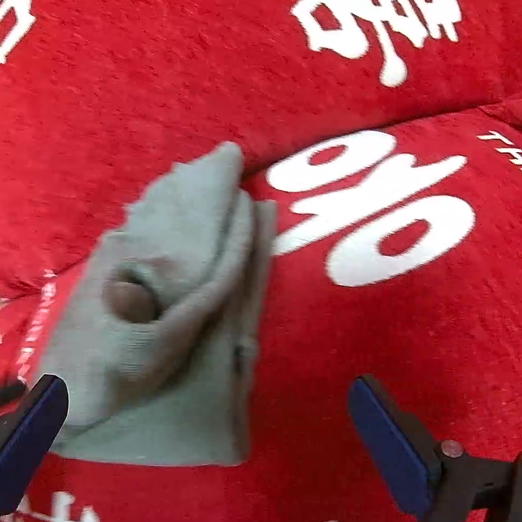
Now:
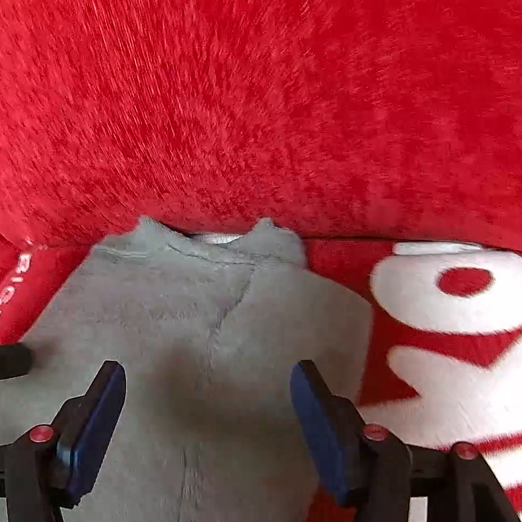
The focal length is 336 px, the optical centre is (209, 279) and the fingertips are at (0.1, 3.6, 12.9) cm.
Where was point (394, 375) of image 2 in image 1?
[299, 212]
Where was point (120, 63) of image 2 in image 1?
[92, 114]
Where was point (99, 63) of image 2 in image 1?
[80, 117]
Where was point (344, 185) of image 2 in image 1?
[227, 134]
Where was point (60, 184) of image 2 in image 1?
[69, 203]
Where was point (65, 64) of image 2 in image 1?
[60, 124]
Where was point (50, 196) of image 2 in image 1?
[63, 217]
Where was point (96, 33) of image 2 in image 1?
[75, 101]
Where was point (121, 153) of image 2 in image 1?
[104, 165]
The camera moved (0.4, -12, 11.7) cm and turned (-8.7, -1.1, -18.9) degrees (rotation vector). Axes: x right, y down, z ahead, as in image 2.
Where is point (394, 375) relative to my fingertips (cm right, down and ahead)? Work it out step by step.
Same point in image 1: (299, 212)
Lens distortion: too large to triangulate
Estimated depth: about 13.6 cm
Right of the camera: about 8.7 cm
Down from the camera: about 4.5 cm
From the fingertips = (right, down, depth) - fingertips = (8.7, 4.5, 13.6) - (0.1, 3.6, 12.9) = (8.6, 0.9, 0.7) cm
Would closing now pinch that exact spot? no
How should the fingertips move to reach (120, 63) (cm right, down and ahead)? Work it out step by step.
Same point in image 1: (92, 114)
Lens distortion: too large to triangulate
Estimated depth: about 15.3 cm
Right of the camera: about -4.9 cm
Down from the camera: about -11.9 cm
From the fingertips = (right, down, depth) - fingertips = (-4.9, -11.9, 15.3) - (0.1, 3.6, 12.9) = (-5.0, -15.5, 2.4) cm
Would closing now pinch that exact spot? no
